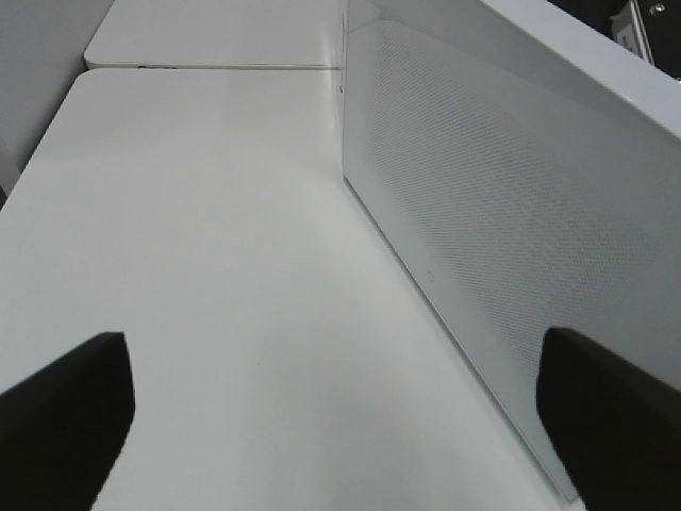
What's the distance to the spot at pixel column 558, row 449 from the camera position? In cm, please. 11.4 centimetres
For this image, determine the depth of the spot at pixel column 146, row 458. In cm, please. 36.1 centimetres
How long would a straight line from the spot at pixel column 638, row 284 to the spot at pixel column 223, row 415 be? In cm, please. 28.3 centimetres
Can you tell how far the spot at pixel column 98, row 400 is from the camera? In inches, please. 4.1 inches
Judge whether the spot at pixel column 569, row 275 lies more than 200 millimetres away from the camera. Yes
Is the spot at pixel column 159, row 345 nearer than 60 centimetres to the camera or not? Yes
